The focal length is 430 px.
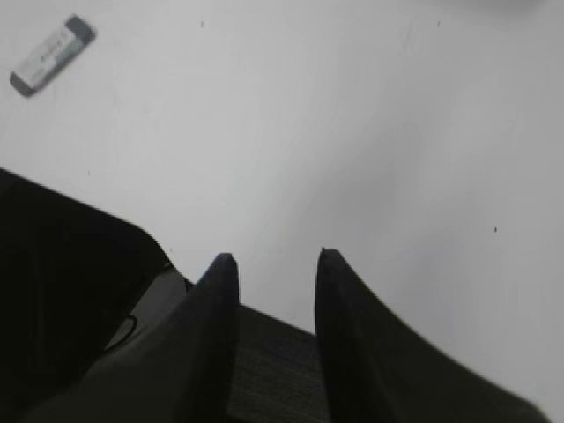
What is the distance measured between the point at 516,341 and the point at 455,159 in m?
0.158

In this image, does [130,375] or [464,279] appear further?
[464,279]

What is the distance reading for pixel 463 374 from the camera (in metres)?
0.067

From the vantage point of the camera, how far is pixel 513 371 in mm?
352

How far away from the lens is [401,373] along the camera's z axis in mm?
66

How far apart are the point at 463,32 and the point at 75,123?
0.895 ft

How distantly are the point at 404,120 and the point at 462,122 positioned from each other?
1.71 inches

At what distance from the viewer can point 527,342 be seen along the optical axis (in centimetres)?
34.8

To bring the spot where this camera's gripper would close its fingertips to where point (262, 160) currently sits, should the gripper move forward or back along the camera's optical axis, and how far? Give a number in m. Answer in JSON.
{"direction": "forward", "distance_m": 0.183}

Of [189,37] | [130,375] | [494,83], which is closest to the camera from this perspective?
[130,375]

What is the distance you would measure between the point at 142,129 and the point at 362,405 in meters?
0.261

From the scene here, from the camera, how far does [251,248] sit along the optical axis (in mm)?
314

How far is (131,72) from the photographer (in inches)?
11.30

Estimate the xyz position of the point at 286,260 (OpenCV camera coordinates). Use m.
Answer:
(0.002, 0.048, 0.318)

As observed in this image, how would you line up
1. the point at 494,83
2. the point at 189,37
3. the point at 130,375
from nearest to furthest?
the point at 130,375 → the point at 189,37 → the point at 494,83

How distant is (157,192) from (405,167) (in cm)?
17.8

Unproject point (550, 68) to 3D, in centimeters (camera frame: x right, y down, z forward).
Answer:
(19.3, -9.2, 31.6)

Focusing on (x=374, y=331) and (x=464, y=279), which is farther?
(x=464, y=279)

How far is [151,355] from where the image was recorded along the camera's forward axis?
7.1cm

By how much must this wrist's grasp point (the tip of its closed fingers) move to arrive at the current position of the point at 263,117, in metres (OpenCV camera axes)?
(-0.013, -0.079, 0.179)

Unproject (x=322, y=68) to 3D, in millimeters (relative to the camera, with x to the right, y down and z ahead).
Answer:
(27, -88, 299)

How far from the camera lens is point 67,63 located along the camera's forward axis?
0.282m

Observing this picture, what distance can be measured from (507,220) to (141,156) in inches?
10.73

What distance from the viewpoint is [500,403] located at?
58mm

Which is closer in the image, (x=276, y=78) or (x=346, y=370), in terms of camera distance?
(x=346, y=370)

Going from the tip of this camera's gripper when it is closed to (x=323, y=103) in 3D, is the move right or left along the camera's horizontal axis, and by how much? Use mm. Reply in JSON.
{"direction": "right", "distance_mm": 29}

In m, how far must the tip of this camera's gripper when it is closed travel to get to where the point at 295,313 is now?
0.214
